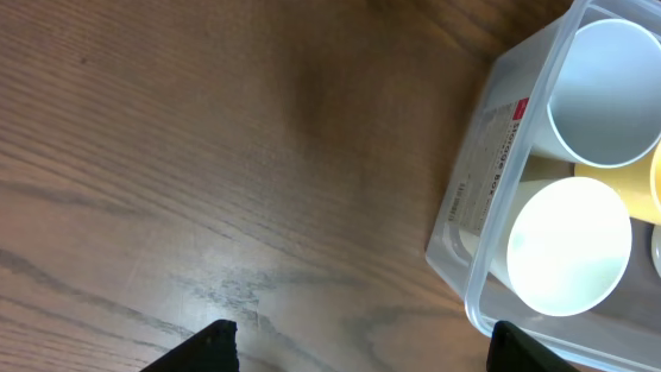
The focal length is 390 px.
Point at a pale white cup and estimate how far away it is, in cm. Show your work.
Position in the image: (564, 247)
Opposite edges: (541, 313), (589, 179)
Apparent span = sqrt((589 - 541)^2 + (313 - 179)^2) = 142 px
Physical span: about 7.7 cm
Depth = focal length * physical span / apparent span = 390 * 7.7 / 142 = 21.1 cm
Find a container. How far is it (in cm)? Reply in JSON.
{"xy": [646, 336], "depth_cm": 32.8}
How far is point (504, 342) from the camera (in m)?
0.085
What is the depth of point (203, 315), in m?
0.264
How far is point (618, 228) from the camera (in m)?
0.215
